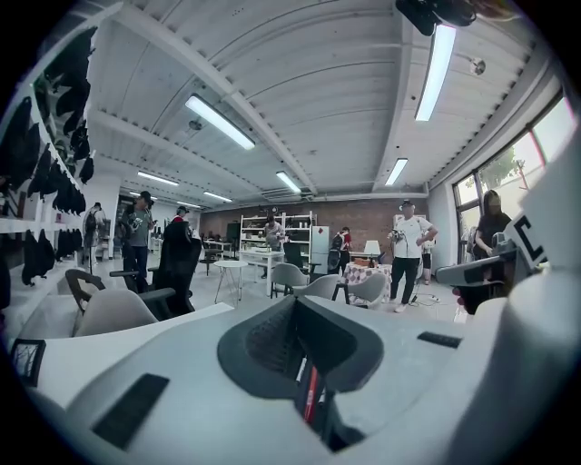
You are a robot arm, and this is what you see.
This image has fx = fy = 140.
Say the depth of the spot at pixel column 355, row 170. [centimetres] Approx. 309.1 centimetres.
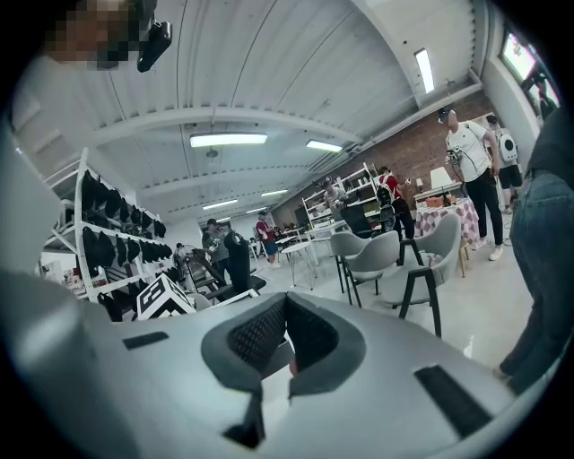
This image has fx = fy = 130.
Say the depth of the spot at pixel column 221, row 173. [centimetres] Approx. 305.5 centimetres.
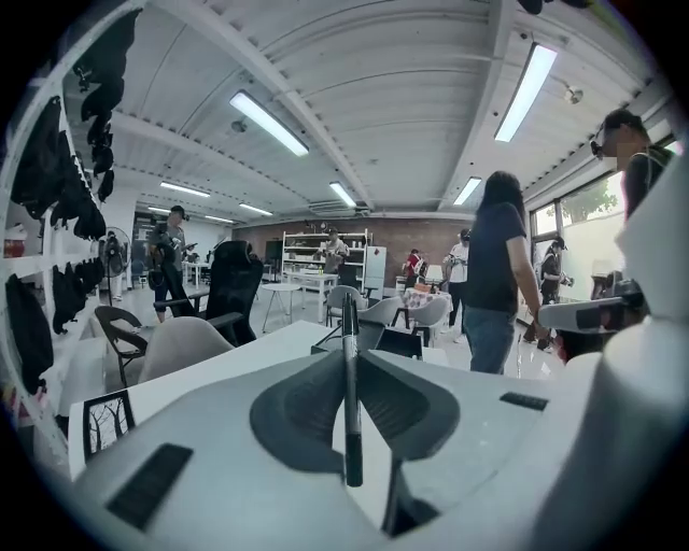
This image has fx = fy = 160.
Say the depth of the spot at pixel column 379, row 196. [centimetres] Approx. 396.4 centimetres.
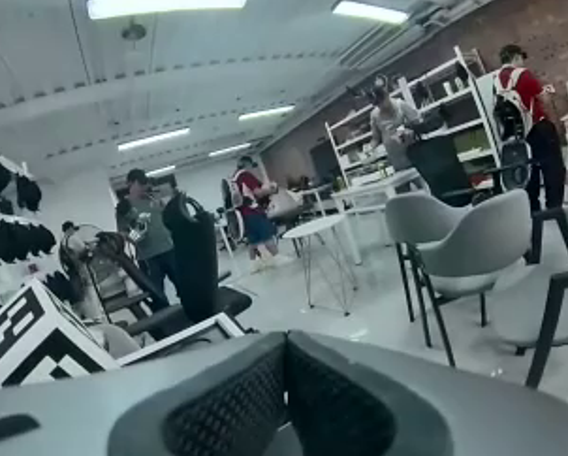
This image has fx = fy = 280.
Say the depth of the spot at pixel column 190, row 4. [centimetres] Approx. 159.1 centimetres.
